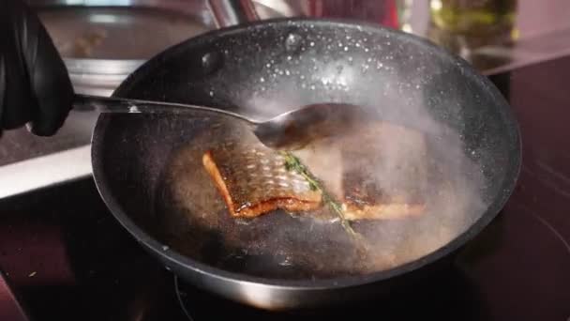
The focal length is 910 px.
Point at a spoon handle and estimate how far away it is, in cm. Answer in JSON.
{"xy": [144, 107], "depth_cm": 51.6}
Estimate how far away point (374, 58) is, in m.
0.616
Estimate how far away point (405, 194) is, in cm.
55.0
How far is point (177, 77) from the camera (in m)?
0.597
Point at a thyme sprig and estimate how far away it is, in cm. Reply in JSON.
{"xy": [320, 187], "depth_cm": 55.0}
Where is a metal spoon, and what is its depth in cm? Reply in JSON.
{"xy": [264, 130], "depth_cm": 57.5}
